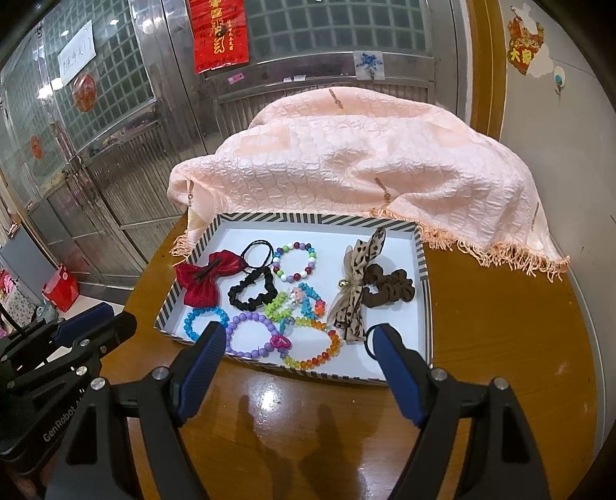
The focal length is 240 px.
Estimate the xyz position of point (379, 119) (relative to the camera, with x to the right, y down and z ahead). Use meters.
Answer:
(0.162, -0.287, 0.389)

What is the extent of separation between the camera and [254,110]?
0.567 metres

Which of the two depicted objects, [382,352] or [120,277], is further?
[120,277]

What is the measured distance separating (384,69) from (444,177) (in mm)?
384

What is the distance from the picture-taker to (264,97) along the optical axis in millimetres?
534

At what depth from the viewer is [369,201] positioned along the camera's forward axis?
1.267 feet

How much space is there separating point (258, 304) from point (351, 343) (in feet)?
0.401

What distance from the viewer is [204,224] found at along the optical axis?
39.4 cm

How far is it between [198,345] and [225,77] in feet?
2.278

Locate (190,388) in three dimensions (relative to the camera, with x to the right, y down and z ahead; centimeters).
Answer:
(-3.9, 4.5, 7.1)

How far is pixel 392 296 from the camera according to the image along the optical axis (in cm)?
25.6

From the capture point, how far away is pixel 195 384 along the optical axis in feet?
0.245

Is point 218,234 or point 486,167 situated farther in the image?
point 218,234

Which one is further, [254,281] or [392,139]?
[392,139]

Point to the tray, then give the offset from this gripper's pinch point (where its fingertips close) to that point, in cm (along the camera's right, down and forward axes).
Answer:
(418, 251), offset (16.3, -5.2, 16.3)

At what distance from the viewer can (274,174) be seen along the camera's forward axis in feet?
1.216

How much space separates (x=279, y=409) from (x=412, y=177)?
37.3 cm

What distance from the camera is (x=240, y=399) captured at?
22.5 centimetres
